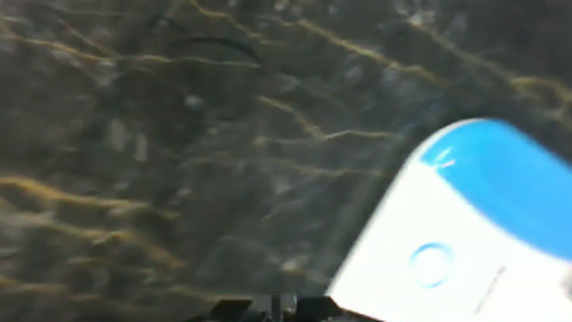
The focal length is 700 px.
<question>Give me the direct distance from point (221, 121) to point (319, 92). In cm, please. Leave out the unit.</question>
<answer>5.1</answer>
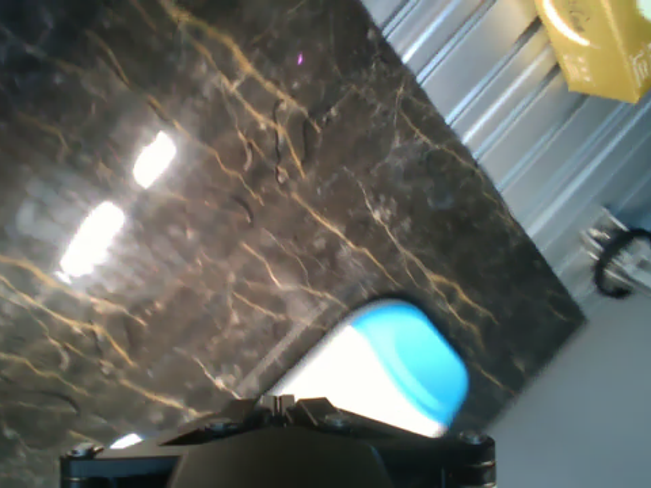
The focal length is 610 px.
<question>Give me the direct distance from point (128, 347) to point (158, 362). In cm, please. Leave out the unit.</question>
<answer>2.3</answer>
